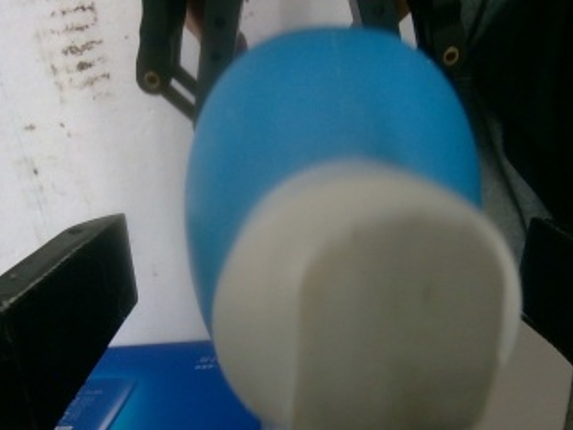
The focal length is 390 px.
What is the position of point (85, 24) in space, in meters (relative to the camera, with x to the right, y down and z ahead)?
(-0.134, -0.127, 0.256)

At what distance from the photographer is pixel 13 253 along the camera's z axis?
0.300 metres

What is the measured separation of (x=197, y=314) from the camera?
0.315m

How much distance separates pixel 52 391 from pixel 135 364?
239 mm

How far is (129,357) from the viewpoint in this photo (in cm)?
30.8

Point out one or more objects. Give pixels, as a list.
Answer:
- white cap (366,291)

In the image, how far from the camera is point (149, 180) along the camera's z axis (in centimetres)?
28.5

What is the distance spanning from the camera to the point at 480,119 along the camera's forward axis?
0.376 m

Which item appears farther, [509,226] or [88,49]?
[509,226]

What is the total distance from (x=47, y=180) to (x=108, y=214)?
5.0 cm

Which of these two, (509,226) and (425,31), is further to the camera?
(509,226)

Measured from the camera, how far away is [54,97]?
269mm

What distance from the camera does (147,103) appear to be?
270 mm

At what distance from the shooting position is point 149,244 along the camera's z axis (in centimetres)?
29.9

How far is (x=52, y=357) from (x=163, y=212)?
0.709 feet

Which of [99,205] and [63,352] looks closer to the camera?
[63,352]

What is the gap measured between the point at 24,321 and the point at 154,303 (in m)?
0.250

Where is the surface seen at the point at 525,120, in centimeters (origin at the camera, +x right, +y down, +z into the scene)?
(20.6, -8.1, 33.3)
